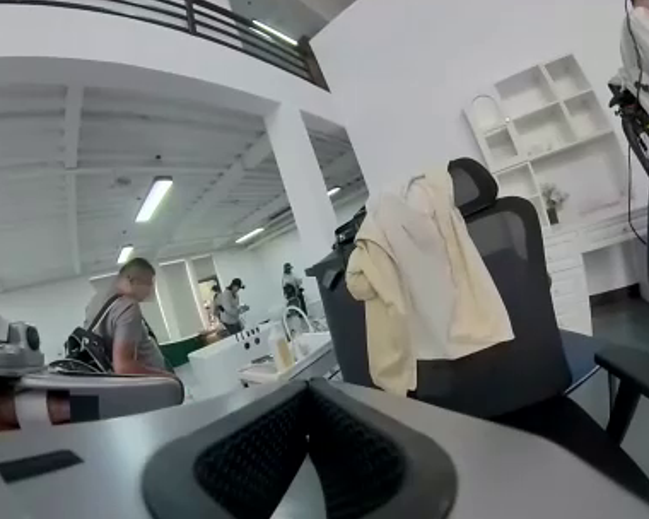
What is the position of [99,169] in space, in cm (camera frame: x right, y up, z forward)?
(-212.0, 84.8, 186.9)

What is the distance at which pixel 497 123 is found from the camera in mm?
1599

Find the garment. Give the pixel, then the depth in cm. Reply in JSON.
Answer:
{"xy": [426, 272], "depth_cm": 63.0}

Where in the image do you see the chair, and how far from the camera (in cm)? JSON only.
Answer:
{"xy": [533, 326], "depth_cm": 54.3}

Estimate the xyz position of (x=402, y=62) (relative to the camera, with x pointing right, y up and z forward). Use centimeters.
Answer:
(78.4, 192.5, 211.0)

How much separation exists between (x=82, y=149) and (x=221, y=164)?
62.84 inches

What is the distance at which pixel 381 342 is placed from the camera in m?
0.635

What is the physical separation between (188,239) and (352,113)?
423.5 centimetres

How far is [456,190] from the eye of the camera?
0.660 meters

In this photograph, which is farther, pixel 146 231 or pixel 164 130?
pixel 146 231

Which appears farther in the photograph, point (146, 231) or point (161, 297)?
point (161, 297)

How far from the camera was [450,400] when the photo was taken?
0.603m

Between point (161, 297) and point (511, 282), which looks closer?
point (511, 282)

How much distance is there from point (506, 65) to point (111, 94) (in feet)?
10.152

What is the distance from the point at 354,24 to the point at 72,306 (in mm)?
6988

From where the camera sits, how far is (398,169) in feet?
7.790

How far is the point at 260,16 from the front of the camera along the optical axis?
3.295 m

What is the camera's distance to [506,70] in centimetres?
161.0

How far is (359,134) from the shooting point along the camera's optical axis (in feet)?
8.341
